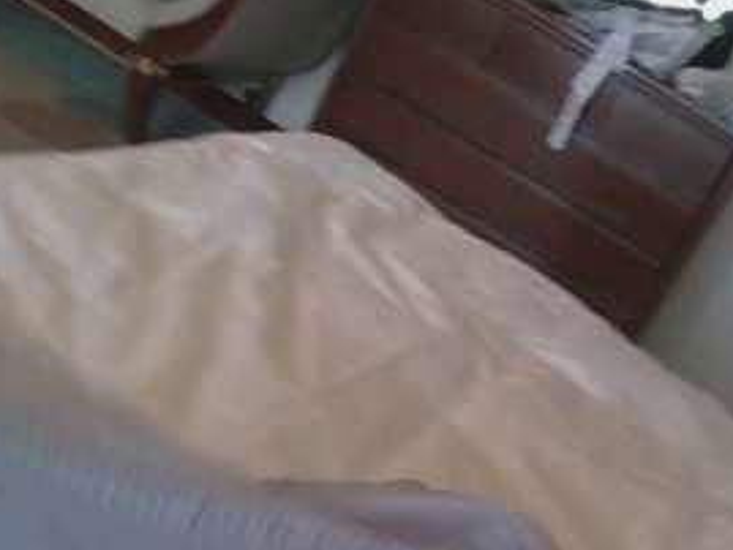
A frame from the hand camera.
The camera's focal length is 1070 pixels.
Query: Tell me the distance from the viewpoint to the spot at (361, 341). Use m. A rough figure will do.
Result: about 1.1 m
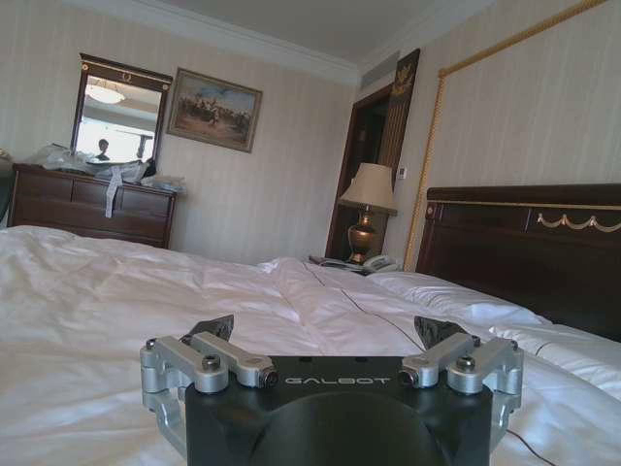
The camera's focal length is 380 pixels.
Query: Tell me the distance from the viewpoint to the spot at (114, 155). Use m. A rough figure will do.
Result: about 3.4 m
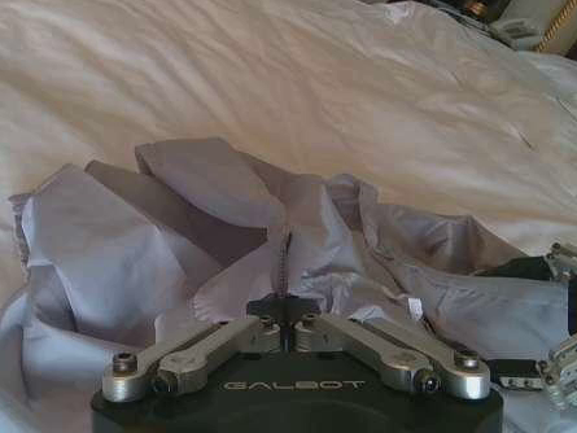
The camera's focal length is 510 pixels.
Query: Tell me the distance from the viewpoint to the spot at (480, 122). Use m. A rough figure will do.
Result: about 1.1 m
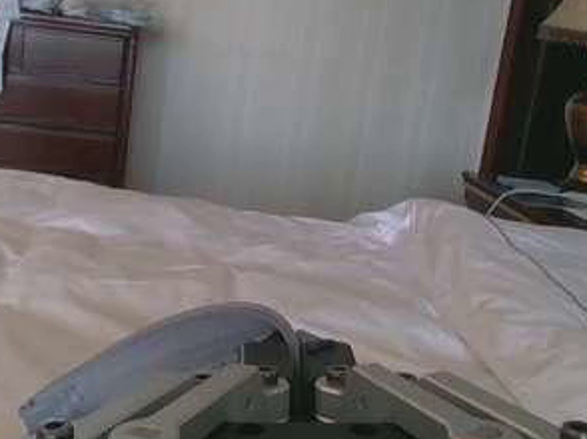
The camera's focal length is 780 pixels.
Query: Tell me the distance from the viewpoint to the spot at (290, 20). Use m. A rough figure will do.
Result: about 3.3 m
